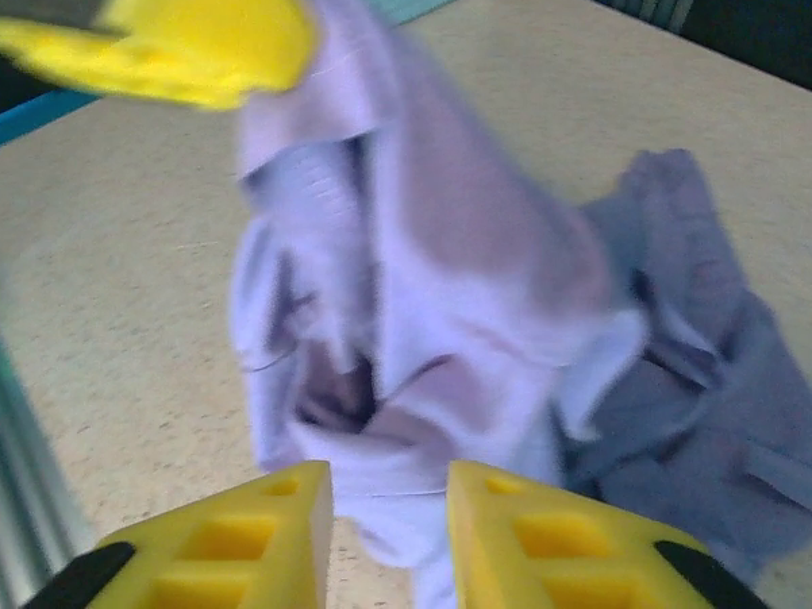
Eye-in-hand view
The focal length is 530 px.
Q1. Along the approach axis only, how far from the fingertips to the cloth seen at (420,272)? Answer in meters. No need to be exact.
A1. Roughly 0.04 meters.

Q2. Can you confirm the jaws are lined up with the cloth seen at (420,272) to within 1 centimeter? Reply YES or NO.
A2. NO

